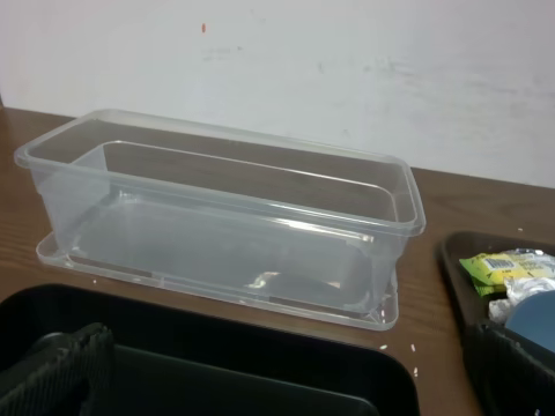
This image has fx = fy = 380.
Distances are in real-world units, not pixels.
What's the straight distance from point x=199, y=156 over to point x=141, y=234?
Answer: Roughly 114 millimetres
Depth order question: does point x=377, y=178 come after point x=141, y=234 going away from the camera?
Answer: Yes
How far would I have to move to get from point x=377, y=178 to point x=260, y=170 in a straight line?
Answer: Roughly 120 millimetres
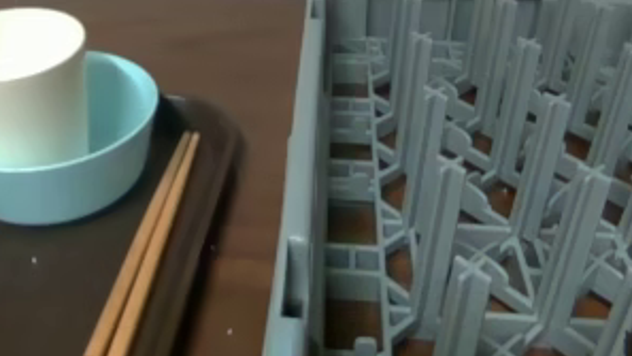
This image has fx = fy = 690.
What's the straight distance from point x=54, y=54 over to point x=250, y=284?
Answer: Roughly 156 millimetres
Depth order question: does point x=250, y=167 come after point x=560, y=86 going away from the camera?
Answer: No
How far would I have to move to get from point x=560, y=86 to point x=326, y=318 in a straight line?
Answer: Roughly 275 millimetres
